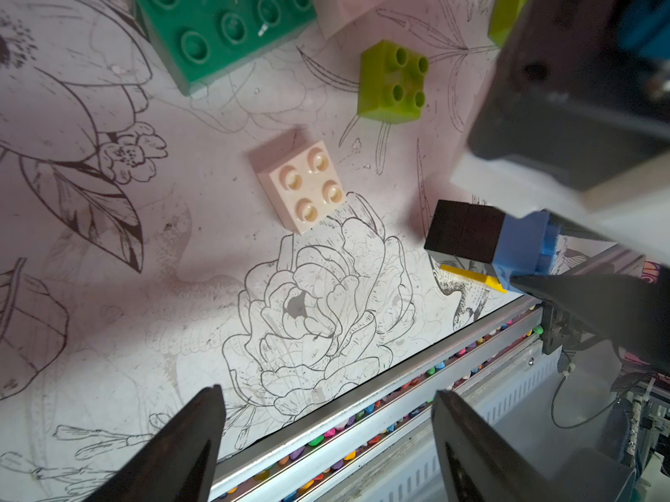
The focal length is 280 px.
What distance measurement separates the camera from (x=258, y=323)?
0.154m

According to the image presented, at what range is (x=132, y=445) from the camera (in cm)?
13.2

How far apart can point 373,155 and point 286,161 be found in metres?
0.066

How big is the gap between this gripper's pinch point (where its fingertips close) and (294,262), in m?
0.079

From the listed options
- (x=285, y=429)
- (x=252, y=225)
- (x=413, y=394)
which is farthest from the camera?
(x=413, y=394)

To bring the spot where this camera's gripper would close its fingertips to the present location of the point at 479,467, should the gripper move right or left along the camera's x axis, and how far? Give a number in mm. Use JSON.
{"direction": "right", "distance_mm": 38}

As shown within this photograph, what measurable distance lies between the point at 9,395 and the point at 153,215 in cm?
8.2

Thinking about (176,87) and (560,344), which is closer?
(176,87)

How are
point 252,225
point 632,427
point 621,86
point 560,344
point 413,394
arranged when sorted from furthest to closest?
point 632,427
point 560,344
point 413,394
point 252,225
point 621,86

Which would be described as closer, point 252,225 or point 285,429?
point 252,225

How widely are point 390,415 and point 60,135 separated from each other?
0.829 ft

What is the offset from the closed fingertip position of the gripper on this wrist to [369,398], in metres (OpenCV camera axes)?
(0.027, 0.054, 0.116)

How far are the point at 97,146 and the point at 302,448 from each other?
0.196m

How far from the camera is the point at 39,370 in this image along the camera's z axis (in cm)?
10.9

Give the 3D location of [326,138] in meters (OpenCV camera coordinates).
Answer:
(-0.005, -0.058, 0.155)

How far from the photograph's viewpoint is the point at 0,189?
0.309 feet

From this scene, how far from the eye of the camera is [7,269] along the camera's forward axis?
0.325 feet

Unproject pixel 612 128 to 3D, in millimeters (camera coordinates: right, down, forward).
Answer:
(54, -22, 55)

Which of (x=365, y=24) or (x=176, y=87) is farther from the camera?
(x=365, y=24)

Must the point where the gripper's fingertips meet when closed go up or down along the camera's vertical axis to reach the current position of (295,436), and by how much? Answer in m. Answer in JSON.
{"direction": "down", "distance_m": 0.063}

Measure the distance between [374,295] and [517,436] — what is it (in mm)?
336

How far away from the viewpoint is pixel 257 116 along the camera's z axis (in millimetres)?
134

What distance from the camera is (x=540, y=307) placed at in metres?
0.344

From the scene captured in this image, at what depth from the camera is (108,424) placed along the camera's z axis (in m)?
0.125

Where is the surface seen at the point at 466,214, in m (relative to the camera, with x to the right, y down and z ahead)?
(0.078, -0.021, 0.169)

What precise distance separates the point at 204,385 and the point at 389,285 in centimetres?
12.7

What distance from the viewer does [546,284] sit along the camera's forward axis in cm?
13.5
